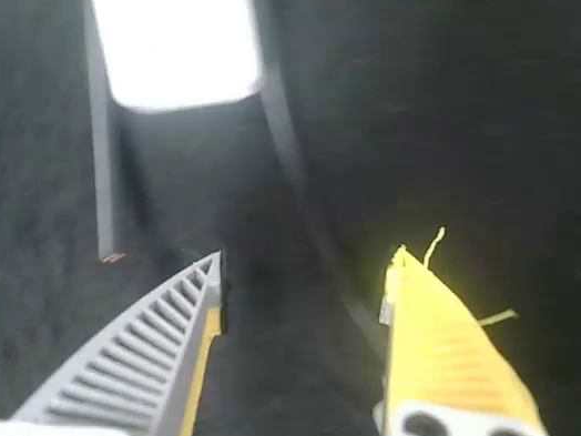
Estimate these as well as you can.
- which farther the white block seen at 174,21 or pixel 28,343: Pixel 28,343
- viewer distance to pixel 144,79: 0.116 m
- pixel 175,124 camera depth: 0.131 m
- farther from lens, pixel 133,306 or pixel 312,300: Pixel 312,300
